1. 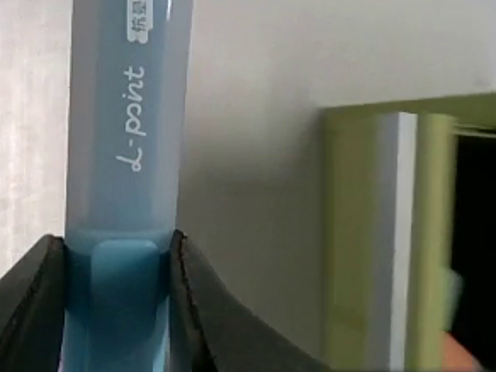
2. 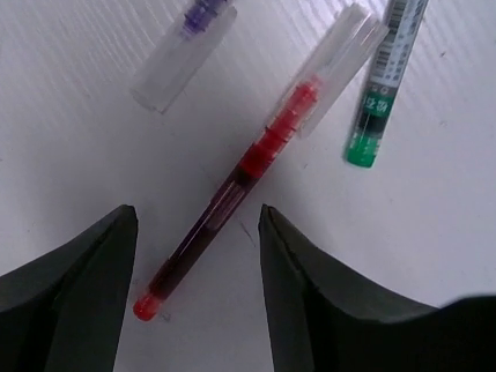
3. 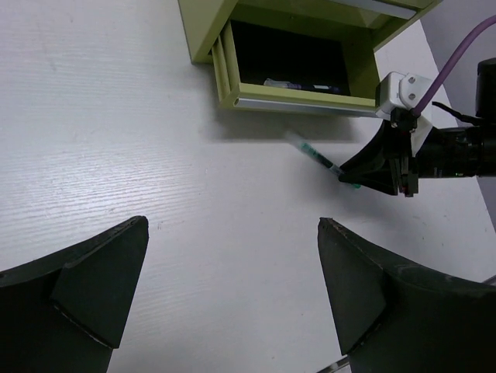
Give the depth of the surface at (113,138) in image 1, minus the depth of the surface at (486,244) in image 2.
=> -4 centimeters
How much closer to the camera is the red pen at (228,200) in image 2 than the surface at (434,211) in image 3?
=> 36 centimeters
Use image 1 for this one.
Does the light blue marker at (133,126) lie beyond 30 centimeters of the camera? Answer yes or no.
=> no
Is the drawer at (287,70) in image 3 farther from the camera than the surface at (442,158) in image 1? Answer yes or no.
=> yes
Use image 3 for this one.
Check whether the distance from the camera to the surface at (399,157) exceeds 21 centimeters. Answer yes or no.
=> yes
